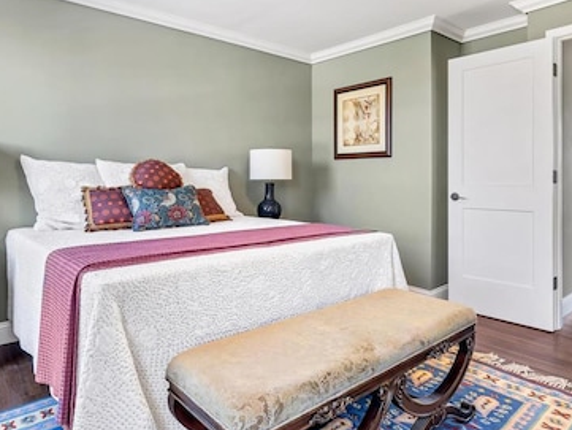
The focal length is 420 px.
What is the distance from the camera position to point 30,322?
2.15m

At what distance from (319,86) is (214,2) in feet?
5.31

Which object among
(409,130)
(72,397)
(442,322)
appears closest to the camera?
(72,397)

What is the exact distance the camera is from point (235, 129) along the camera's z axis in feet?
12.9

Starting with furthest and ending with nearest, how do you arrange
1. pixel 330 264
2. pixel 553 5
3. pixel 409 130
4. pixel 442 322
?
pixel 409 130
pixel 553 5
pixel 330 264
pixel 442 322

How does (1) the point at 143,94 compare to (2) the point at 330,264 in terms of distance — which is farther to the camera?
(1) the point at 143,94

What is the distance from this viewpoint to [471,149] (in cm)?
328

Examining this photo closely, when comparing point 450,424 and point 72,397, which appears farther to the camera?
point 450,424

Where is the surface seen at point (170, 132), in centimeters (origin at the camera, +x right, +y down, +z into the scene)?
(-94, -68, 350)

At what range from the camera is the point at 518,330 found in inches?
116

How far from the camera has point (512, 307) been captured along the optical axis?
3100 mm

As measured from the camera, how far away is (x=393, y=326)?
165cm

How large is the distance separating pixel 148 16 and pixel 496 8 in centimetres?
271

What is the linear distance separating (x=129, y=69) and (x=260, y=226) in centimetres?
166

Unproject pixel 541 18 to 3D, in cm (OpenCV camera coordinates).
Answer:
(185, -143, 291)

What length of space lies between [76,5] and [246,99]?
1.52 meters

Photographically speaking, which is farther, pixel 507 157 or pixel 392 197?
pixel 392 197

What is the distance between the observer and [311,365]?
132 cm

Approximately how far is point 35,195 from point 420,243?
9.49 feet

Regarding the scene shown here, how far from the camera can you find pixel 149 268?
156 centimetres

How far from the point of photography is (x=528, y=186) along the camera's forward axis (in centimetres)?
295

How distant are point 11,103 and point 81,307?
2004 mm

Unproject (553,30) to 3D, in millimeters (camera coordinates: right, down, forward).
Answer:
(1888, -1294, 2817)
